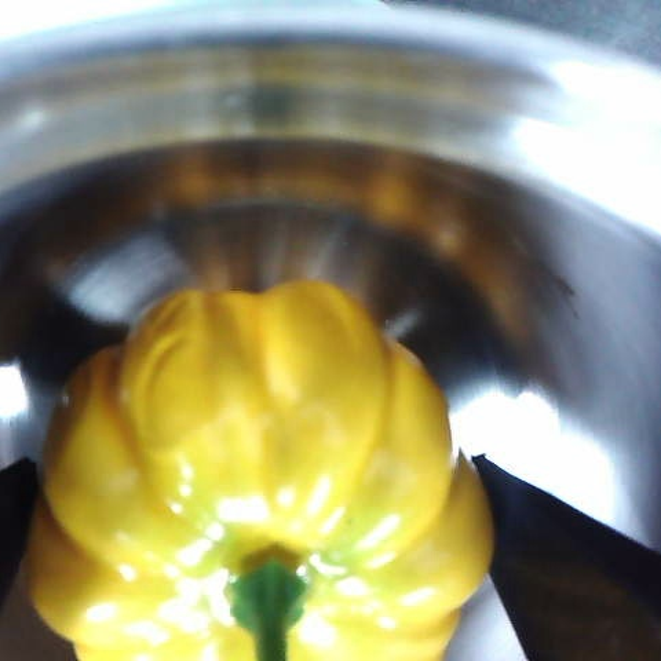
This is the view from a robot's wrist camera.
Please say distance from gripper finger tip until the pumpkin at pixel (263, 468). 4.2 centimeters
